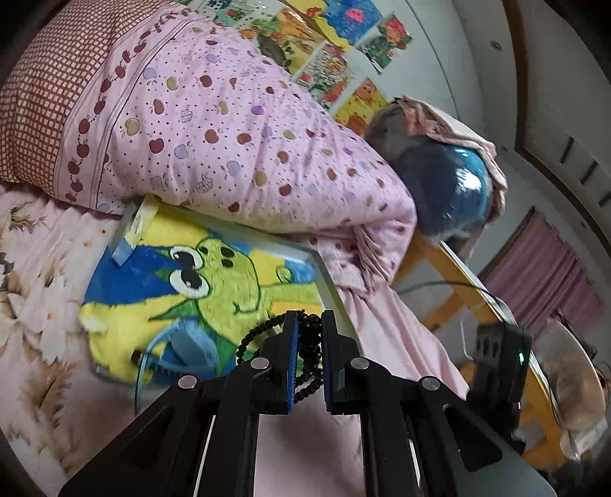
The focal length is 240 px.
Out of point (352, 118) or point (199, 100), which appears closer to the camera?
point (199, 100)

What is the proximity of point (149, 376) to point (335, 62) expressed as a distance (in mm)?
1232

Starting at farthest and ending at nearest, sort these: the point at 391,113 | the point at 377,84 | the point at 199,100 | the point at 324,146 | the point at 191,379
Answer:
1. the point at 377,84
2. the point at 391,113
3. the point at 324,146
4. the point at 199,100
5. the point at 191,379

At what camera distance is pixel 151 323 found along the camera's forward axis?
200mm

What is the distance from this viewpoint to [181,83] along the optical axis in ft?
0.650

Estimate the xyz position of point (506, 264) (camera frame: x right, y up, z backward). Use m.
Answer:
(2.262, -0.075, -1.933)

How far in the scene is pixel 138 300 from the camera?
0.671 feet

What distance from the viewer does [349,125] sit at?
1140 millimetres

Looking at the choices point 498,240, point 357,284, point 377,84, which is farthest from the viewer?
point 498,240

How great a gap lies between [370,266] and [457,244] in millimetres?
620

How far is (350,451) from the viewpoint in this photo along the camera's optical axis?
0.708ft

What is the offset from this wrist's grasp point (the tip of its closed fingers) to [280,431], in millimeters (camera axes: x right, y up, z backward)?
(-28, -149, -68)

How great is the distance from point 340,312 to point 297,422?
0.678 ft

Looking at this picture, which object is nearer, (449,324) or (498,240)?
(449,324)

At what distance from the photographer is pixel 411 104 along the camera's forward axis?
57.0cm

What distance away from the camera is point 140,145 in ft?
0.600

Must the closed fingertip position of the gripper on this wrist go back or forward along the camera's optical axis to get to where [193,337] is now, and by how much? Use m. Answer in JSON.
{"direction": "forward", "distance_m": 0.055}

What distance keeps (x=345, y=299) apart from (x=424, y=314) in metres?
0.275

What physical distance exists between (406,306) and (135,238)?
61.8 cm

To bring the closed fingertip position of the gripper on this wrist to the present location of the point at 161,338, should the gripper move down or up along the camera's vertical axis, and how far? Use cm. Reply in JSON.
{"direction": "down", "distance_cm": 3.6}

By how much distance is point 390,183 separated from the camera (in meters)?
0.410

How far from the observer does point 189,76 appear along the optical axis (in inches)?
8.02

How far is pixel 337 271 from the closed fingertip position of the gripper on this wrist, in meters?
0.379

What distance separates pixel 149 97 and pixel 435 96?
179.5 cm

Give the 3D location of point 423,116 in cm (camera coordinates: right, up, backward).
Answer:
(33.9, 40.9, -53.1)

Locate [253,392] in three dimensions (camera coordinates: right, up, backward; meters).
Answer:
(-0.017, -0.043, -0.065)

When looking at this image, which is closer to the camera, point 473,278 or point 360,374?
point 360,374
